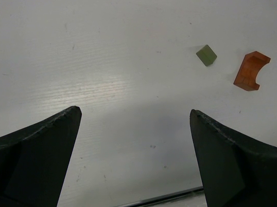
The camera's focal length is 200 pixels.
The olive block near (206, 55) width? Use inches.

1.3in

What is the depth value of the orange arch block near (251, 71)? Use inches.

13.7in

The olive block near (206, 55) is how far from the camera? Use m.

0.348m

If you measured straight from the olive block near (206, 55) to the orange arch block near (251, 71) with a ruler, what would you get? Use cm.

8.3cm

